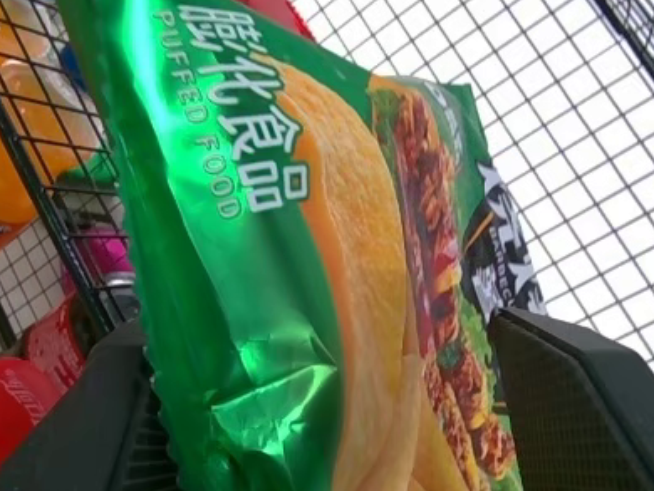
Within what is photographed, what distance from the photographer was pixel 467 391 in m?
0.122

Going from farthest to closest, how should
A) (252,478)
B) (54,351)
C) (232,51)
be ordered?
1. (54,351)
2. (232,51)
3. (252,478)

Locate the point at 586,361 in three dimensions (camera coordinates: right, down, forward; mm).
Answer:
(31, 14, 79)

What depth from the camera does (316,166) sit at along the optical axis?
8.3 cm

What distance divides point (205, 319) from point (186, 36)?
1.35 inches

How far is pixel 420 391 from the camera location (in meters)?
0.099

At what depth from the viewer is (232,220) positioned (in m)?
0.069

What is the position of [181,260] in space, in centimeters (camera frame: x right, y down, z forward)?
(-1.4, 0.2, 6.5)

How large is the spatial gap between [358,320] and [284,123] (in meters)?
0.026

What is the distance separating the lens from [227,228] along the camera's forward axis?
68mm

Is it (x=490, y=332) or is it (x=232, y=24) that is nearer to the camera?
(x=232, y=24)

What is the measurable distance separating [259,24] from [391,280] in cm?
4.1

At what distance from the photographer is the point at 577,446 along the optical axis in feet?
0.249

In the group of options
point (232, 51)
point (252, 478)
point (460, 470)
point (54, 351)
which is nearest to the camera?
point (252, 478)

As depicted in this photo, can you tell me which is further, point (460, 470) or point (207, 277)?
point (460, 470)

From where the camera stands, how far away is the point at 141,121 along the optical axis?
0.224 ft

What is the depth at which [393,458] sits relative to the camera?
3.32 inches

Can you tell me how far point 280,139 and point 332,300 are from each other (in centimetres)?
2.0

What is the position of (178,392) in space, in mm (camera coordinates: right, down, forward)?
(-15, 15, 64)

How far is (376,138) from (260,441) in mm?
64

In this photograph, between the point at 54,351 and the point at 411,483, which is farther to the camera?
the point at 54,351

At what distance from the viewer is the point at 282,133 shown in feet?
0.261

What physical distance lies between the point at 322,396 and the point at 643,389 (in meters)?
0.036
